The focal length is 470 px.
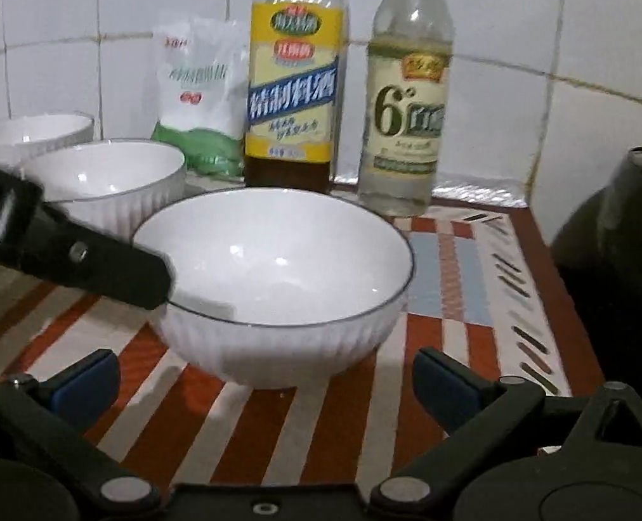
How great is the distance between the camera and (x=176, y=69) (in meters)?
0.412

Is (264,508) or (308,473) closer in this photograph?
(264,508)

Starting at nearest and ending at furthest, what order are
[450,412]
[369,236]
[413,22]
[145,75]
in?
[450,412]
[369,236]
[413,22]
[145,75]

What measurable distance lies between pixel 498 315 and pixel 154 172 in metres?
0.244

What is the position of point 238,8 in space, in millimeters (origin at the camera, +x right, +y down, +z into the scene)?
(-72, -236, 392)

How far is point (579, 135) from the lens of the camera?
1.266 feet

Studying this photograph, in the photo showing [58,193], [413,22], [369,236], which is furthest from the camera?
[413,22]

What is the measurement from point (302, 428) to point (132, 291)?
9.8 cm

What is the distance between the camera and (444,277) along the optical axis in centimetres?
30.5

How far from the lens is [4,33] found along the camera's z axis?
43.3 centimetres

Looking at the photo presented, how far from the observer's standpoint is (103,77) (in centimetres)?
44.6

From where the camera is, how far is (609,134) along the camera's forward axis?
378 mm

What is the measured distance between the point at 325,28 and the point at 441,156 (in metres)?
0.164

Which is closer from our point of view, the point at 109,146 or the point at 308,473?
the point at 308,473

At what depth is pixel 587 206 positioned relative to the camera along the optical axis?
40.2cm

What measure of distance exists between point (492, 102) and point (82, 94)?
17.03 inches

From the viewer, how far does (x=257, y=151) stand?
0.387 meters

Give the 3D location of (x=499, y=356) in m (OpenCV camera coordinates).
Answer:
(0.097, 0.051, 0.239)

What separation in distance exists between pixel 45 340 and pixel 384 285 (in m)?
0.170

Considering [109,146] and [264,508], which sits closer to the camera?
[264,508]

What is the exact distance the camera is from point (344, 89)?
0.409m

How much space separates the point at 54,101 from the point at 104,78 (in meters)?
0.084

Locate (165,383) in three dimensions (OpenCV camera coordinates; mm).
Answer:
(-69, 56, 201)
